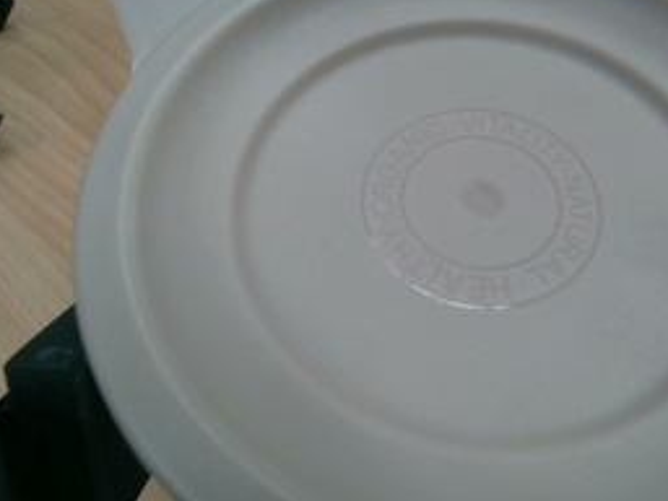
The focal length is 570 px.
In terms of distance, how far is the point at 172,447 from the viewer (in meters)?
0.059

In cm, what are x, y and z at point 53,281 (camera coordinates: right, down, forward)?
(-10.7, 1.2, 23.0)

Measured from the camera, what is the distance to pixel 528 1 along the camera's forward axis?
0.289ft

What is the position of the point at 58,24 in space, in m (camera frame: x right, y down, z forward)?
(-0.151, -0.125, 0.325)

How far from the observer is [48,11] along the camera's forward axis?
333mm

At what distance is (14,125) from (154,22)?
0.115 meters

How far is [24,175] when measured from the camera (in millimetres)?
262

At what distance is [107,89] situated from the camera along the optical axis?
290mm

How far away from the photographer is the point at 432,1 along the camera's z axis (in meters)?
0.090

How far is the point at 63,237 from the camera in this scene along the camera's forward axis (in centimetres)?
24.1

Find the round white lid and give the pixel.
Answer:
(495, 237)

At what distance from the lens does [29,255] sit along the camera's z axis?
0.238 m
